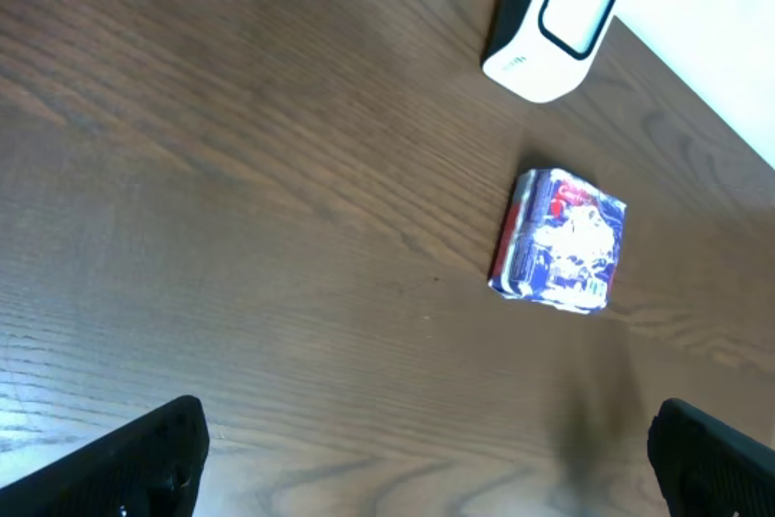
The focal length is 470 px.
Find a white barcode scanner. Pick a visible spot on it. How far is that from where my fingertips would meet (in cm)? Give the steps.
Where the fingertips would meet: at (420, 424), depth ≈ 9.5 cm
White barcode scanner: at (547, 30), depth ≈ 39.9 cm
Ahead = object depth − fingertip depth = 39.9 − 9.5 = 30.4 cm
Right of the fingertips ≈ 10.6 cm
Down from the fingertips ≈ -23.0 cm
Distance = √(ahead² + right² + down²) = √(30.4² + 10.6² + (-23.0)²) = 39.6 cm
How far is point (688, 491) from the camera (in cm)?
8.4
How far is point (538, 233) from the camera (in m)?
0.422
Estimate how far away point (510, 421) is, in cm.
48.5
